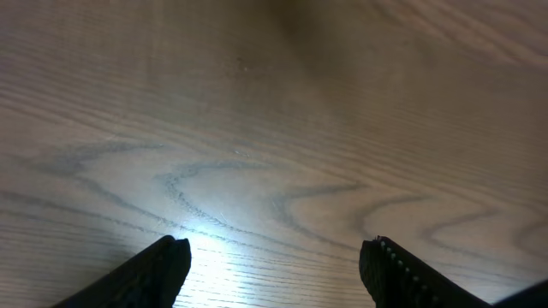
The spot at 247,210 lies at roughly 11.3 inches from the camera.
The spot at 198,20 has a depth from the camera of 10.1 inches.
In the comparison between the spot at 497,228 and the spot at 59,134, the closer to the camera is the spot at 59,134.
